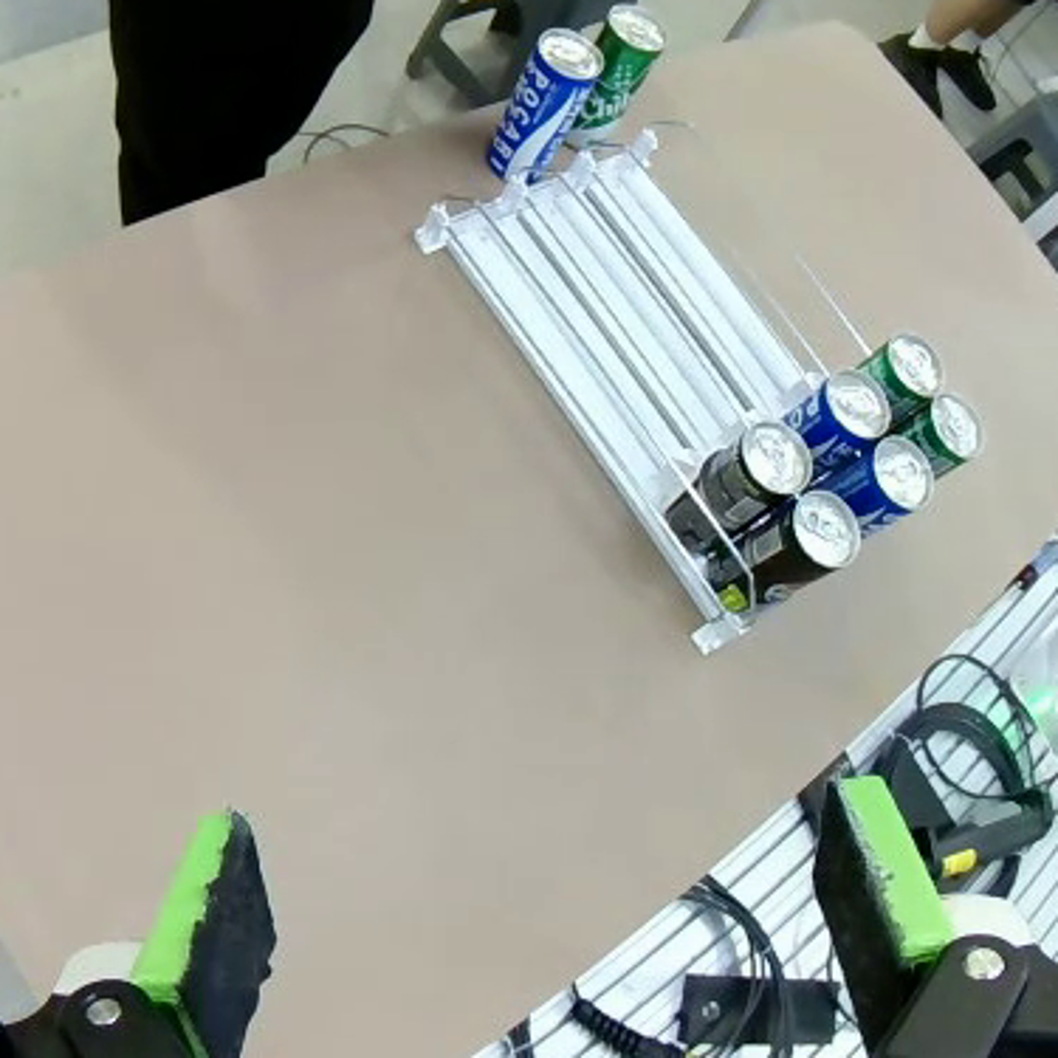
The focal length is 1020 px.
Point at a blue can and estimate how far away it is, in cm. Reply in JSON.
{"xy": [842, 421], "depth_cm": 63.5}
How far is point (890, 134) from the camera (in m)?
1.009
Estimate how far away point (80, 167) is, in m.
1.701
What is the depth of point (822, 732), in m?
0.712
